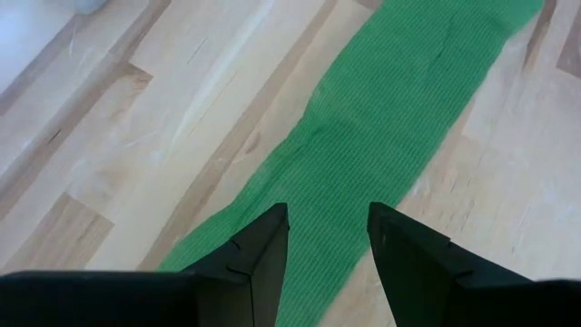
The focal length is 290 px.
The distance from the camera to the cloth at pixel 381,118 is 21.9 cm.
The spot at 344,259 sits 19.2 cm from the camera.
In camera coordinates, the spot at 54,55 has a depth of 22.5 cm.
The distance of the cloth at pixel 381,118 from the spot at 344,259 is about 10.5 cm.
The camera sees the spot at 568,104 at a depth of 22.6 cm.
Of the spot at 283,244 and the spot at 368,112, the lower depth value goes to the spot at 283,244.
